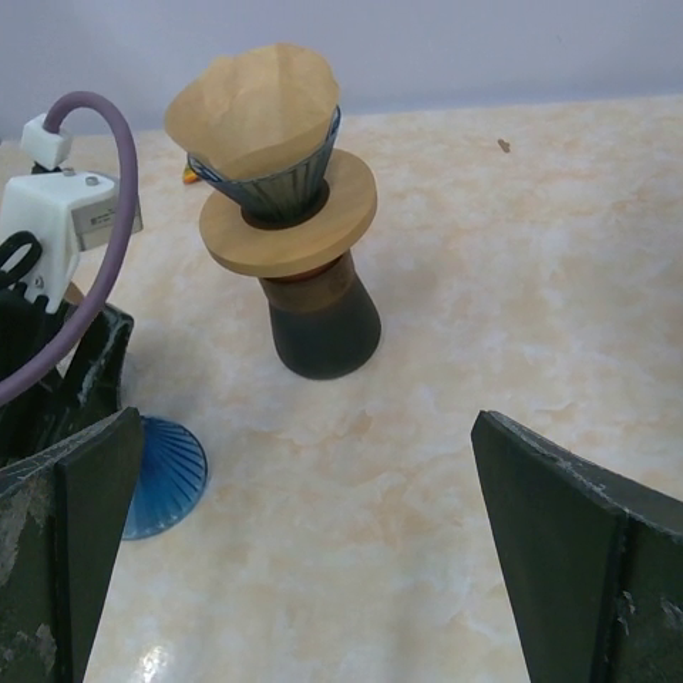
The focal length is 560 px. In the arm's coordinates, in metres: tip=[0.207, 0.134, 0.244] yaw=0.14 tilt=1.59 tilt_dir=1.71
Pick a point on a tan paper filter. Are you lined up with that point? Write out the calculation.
Tan paper filter: pixel (256, 113)
Going straight down, the gripper lands at: (406, 639)
Offset right in the image ≈ -0.036 m
Offset up in the image ≈ 0.219 m
Image right, in the arm's axes = (cos(yaw), sin(yaw)) = (cos(0.14), sin(0.14)) = (0.990, 0.140)
Image up, in the arm's axes = (-sin(yaw), cos(yaw)) = (-0.140, 0.990)
Move = offset right · image right + offset up · image up = -0.036 · (0.990, 0.140) + 0.219 · (-0.140, 0.990) = (-0.066, 0.212) m
Target = tip + move = (0.207, 0.134) + (-0.066, 0.212) = (0.141, 0.346) m
Length of the move = √((-0.066)² + 0.212²) = 0.222 m
Lined up (within 0.02 m)? 0.222 ≥ 0.02, so no
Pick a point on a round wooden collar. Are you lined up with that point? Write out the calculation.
Round wooden collar: pixel (246, 249)
Going straight down, the gripper lands at: (406, 639)
Offset right in the image ≈ -0.062 m
Offset up in the image ≈ 0.189 m
Image right, in the arm's axes = (cos(yaw), sin(yaw)) = (cos(0.14), sin(0.14)) = (0.990, 0.140)
Image up, in the arm's axes = (-sin(yaw), cos(yaw)) = (-0.140, 0.990)
Move = offset right · image right + offset up · image up = -0.062 · (0.990, 0.140) + 0.189 · (-0.140, 0.990) = (-0.088, 0.178) m
Target = tip + move = (0.207, 0.134) + (-0.088, 0.178) = (0.119, 0.312) m
Length of the move = √((-0.088)² + 0.178²) = 0.199 m
Lined up (within 0.02 m)? 0.199 ≥ 0.02, so no
